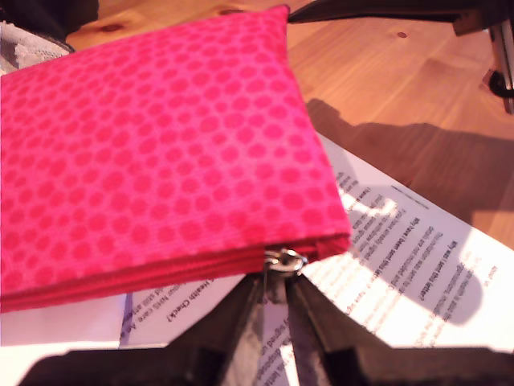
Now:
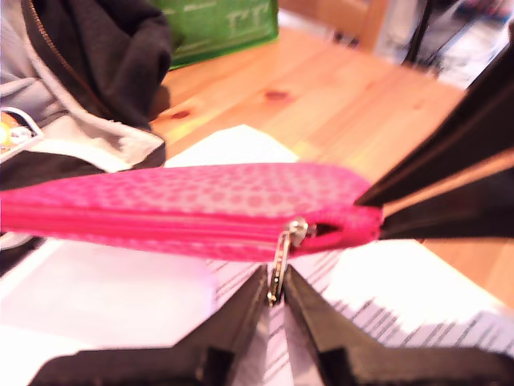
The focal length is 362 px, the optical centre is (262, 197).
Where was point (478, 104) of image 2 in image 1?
moved
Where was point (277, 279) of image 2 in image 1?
moved
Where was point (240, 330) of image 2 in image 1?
on the gripper
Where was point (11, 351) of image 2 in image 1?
out of view
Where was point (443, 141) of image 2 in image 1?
moved
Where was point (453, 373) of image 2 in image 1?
on the gripper
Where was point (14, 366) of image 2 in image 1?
out of view
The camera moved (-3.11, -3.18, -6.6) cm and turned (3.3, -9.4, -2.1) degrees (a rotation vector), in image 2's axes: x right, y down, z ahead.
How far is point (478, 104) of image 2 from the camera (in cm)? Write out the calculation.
Same point in image 1: it moved, so can't triangulate
Estimated depth ≈ 10.4 cm
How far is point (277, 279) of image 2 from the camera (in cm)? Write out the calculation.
Same point in image 1: it moved, so can't triangulate
Estimated depth ≈ 11.6 cm
